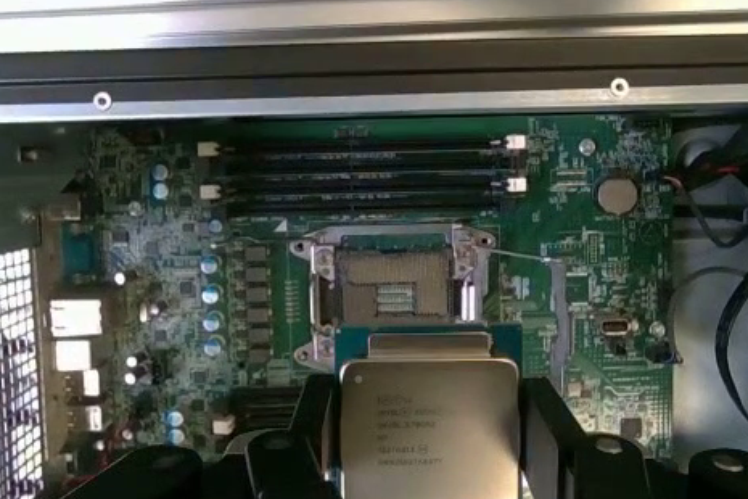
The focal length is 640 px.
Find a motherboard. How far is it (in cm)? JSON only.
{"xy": [261, 248], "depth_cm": 31.7}
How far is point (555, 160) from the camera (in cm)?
32.3
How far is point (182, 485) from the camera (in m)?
0.093
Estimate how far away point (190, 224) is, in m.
0.321
